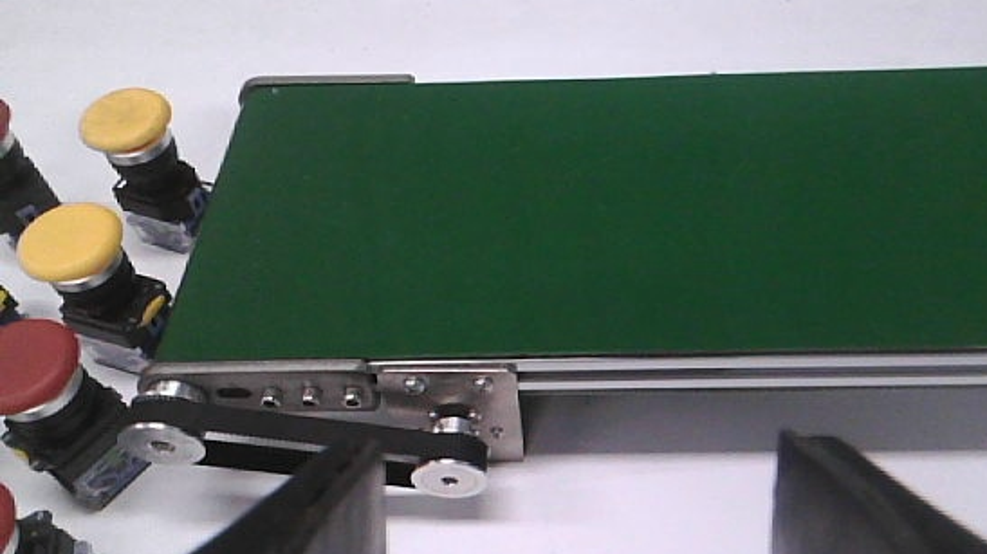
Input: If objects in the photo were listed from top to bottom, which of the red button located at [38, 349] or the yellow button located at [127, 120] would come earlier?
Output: the yellow button
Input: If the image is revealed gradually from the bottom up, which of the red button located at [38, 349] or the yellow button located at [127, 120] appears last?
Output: the yellow button
